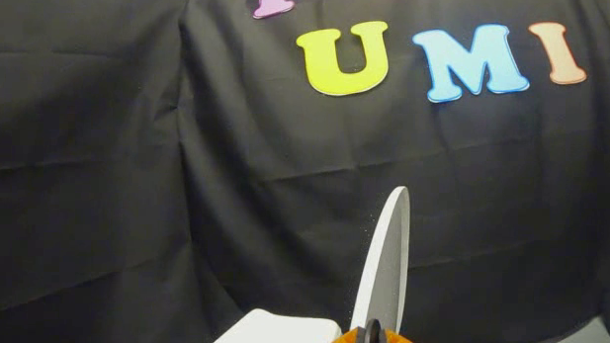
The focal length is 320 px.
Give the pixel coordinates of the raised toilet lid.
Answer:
(388, 259)

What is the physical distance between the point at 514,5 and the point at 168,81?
1359 mm

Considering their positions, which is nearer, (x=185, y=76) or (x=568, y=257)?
(x=568, y=257)

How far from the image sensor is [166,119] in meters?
1.153

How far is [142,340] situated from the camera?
0.845 m

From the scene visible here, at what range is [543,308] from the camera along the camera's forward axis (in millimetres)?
889

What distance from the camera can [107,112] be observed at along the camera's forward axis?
0.934 metres

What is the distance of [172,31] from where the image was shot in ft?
3.950

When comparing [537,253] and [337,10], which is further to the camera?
[337,10]

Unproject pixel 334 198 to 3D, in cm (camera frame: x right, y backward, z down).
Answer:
(9.6, -105.4, 10.0)

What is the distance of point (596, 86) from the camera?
796mm

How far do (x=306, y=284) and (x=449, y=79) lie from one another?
0.944 meters

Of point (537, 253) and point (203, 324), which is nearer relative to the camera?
point (537, 253)

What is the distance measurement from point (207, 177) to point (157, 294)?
0.502 metres

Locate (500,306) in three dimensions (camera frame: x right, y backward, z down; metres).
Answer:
(0.696, -0.926, 0.568)

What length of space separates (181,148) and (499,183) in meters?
1.149

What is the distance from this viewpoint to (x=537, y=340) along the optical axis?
0.902 meters

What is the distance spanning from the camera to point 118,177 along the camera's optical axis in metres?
0.948
